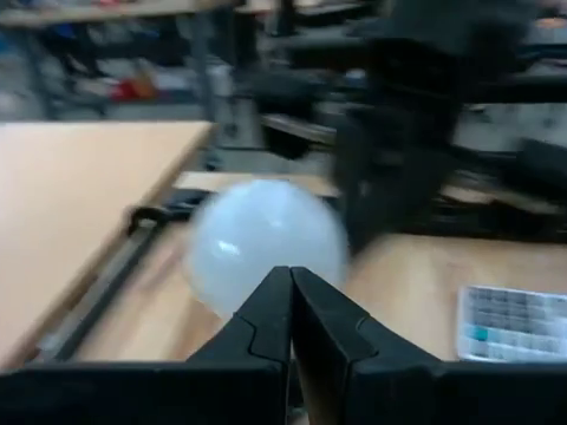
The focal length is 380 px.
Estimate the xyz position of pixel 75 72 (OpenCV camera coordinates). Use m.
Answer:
(-1.647, -1.106, 2.895)

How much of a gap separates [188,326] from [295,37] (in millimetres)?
642

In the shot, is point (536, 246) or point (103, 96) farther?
point (103, 96)

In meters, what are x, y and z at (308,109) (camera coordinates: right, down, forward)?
(0.015, -0.064, 0.238)

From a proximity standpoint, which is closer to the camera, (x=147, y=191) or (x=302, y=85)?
(x=302, y=85)

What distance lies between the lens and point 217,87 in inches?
96.32

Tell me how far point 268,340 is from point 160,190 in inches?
28.71

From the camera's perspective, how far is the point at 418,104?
214 mm

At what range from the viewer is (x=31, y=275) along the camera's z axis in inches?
21.05

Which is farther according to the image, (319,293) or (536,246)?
(536,246)

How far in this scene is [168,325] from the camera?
461 millimetres

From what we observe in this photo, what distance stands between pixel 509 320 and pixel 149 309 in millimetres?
422

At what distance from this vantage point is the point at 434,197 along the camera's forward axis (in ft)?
0.71

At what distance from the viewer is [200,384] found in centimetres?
3.3

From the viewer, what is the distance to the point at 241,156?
2654 mm

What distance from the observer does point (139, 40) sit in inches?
104.55

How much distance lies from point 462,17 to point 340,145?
8.1 cm
